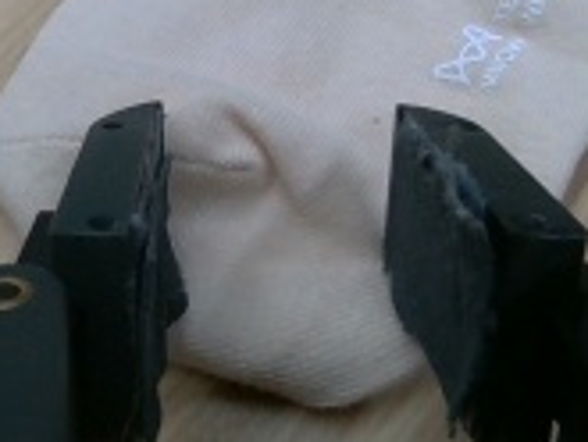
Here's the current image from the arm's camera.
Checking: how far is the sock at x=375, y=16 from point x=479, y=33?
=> about 1.6 cm
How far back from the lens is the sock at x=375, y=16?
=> about 11.9 cm
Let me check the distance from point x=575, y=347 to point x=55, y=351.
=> about 4.6 cm
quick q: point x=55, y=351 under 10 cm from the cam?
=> yes
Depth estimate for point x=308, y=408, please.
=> about 10.1 cm
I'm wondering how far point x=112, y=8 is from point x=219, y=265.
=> about 4.8 cm
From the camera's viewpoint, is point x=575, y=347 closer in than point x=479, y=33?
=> yes
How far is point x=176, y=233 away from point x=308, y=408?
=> about 2.8 cm
